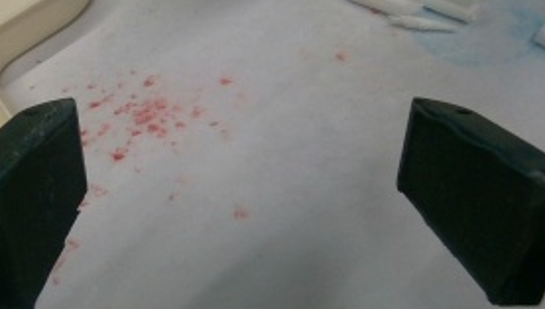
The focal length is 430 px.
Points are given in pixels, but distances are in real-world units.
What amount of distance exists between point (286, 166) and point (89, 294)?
7.5cm

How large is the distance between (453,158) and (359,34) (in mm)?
102

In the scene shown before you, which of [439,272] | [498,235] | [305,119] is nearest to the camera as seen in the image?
[498,235]

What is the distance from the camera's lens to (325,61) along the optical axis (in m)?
0.17

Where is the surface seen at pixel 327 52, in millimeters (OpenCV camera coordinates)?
(21, -41, 173)

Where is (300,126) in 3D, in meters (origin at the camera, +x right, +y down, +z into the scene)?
(0.009, -0.010, 0.154)

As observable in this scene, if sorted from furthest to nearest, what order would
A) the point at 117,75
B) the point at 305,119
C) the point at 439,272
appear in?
1. the point at 117,75
2. the point at 305,119
3. the point at 439,272

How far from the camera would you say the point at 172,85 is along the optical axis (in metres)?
0.17

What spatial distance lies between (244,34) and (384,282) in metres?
0.11

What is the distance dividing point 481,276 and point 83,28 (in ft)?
0.63

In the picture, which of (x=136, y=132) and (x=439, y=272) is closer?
(x=439, y=272)

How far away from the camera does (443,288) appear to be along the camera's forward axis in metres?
0.12

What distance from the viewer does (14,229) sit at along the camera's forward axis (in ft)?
0.22

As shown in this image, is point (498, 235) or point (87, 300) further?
point (87, 300)

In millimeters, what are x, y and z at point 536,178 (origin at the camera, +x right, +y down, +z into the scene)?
(41, 4, 72)

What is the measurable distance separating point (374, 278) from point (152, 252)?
0.219ft

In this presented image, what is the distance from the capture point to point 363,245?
5.07 inches

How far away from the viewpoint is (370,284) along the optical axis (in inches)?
4.83

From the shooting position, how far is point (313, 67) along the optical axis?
0.17 meters

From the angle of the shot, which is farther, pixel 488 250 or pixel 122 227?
pixel 122 227

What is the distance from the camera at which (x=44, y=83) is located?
0.589ft

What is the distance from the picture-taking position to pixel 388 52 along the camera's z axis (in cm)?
16.9
